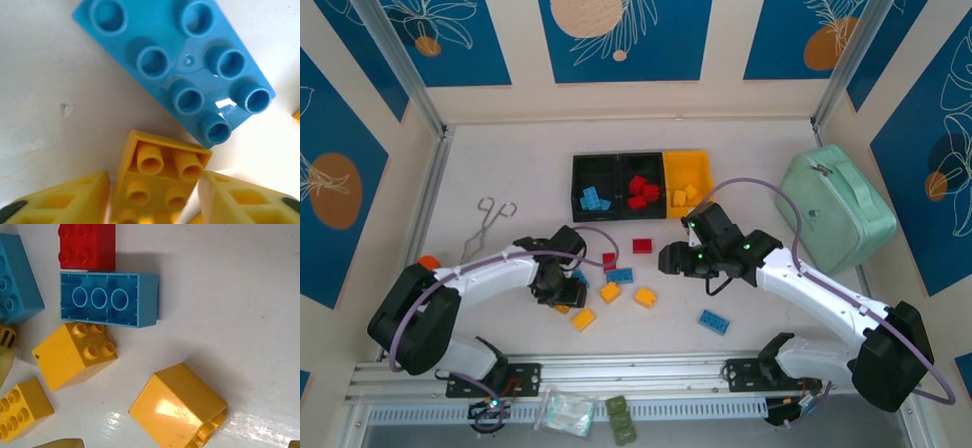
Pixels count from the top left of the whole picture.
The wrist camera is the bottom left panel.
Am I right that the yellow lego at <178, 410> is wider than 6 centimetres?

no

